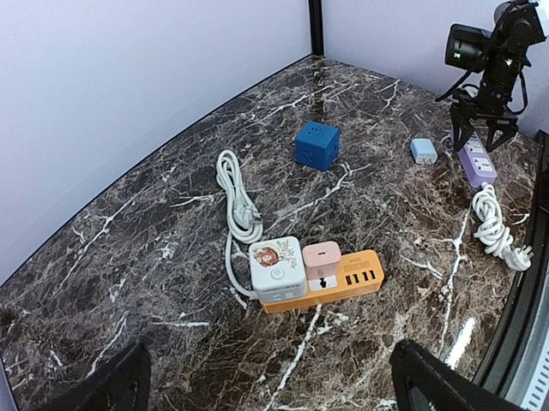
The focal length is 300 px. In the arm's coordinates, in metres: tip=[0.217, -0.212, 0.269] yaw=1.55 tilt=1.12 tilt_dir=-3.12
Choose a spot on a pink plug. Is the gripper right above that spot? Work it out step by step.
Pink plug: at (322, 256)
Where the gripper would land: (297, 397)
Offset right in the image ≈ 0.039 m
Offset up in the image ≈ 0.148 m
Image right, in the arm's axes = (cos(yaw), sin(yaw)) = (cos(1.55), sin(1.55)) = (0.021, 1.000)
Image up, in the arm's axes = (-sin(yaw), cos(yaw)) = (-1.000, 0.021)
Move = offset right × image right + offset up × image up = 0.039 × (0.021, 1.000) + 0.148 × (-1.000, 0.021) = (-0.147, 0.042) m
Goal = tip + move = (0.217, -0.212) + (-0.147, 0.042) = (0.070, -0.170) m
Length of the move = √((-0.147)² + 0.042²) = 0.153 m
Lined up (within 0.02 m)? 0.153 ≥ 0.02, so no
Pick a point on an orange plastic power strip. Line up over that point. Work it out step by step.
Orange plastic power strip: at (358, 276)
Where the gripper would land: (297, 397)
Offset right in the image ≈ 0.084 m
Offset up in the image ≈ 0.138 m
Image right, in the arm's axes = (cos(yaw), sin(yaw)) = (cos(1.55), sin(1.55)) = (0.021, 1.000)
Image up, in the arm's axes = (-sin(yaw), cos(yaw)) = (-1.000, 0.021)
Move = offset right × image right + offset up × image up = 0.084 × (0.021, 1.000) + 0.138 × (-1.000, 0.021) = (-0.136, 0.087) m
Goal = tip + move = (0.217, -0.212) + (-0.136, 0.087) = (0.081, -0.125) m
Length of the move = √((-0.136)² + 0.087²) = 0.161 m
Lined up before moving (within 0.02 m)? 0.161 ≥ 0.02, so no
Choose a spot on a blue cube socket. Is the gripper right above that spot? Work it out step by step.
Blue cube socket: at (317, 140)
Where the gripper would land: (297, 397)
Offset right in the image ≈ 0.059 m
Offset up in the image ≈ 0.368 m
Image right, in the arm's axes = (cos(yaw), sin(yaw)) = (cos(1.55), sin(1.55)) = (0.021, 1.000)
Image up, in the arm's axes = (-sin(yaw), cos(yaw)) = (-1.000, 0.021)
Move = offset right × image right + offset up × image up = 0.059 × (0.021, 1.000) + 0.368 × (-1.000, 0.021) = (-0.367, 0.067) m
Goal = tip + move = (0.217, -0.212) + (-0.367, 0.067) = (-0.150, -0.145) m
Length of the move = √((-0.367)² + 0.067²) = 0.373 m
Lined up (within 0.02 m)? 0.373 ≥ 0.02, so no
